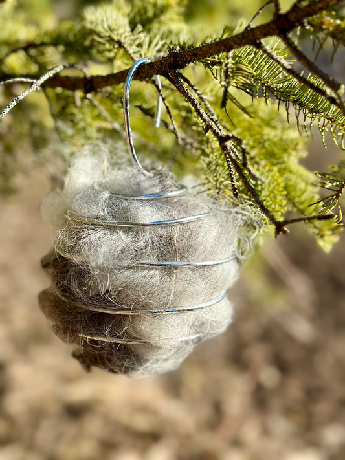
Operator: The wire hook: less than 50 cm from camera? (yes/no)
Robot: yes
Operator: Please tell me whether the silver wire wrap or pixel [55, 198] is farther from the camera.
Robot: pixel [55, 198]
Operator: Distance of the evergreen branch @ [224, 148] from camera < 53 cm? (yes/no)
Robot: yes
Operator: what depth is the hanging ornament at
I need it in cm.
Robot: 30.5 cm
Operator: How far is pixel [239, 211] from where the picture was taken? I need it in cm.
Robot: 33.8 cm
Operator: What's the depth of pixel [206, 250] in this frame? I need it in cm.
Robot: 32.3 cm
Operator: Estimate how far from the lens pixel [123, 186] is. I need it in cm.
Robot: 34.2 cm
